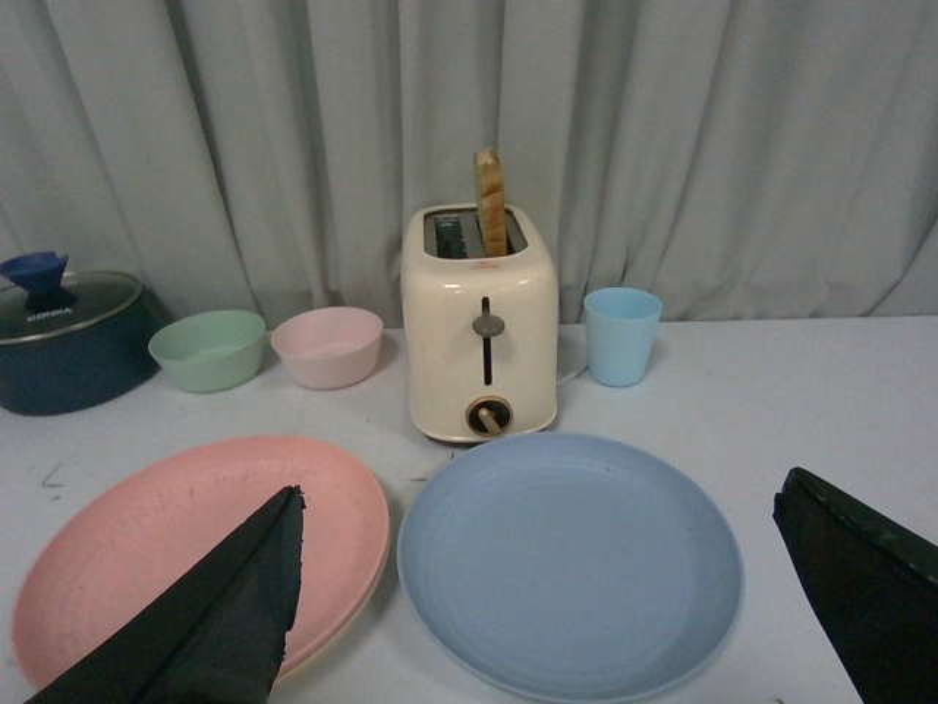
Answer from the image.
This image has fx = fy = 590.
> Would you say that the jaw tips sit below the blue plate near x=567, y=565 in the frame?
No.
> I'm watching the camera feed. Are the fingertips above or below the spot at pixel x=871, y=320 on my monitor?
Below.
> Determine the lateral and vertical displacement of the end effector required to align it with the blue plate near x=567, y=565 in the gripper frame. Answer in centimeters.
5.9 cm to the right and 25.4 cm down.
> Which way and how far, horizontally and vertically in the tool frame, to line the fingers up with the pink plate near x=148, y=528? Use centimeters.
24.7 cm to the left and 25.4 cm down.
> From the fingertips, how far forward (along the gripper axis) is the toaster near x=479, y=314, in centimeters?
Approx. 33.5 cm.
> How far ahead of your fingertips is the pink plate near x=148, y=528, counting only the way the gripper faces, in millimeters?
Approx. 232 mm.
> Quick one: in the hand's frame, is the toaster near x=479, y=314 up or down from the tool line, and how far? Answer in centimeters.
12.8 cm down.
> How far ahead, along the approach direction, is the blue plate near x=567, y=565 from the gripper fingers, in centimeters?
Approx. 20.0 cm.
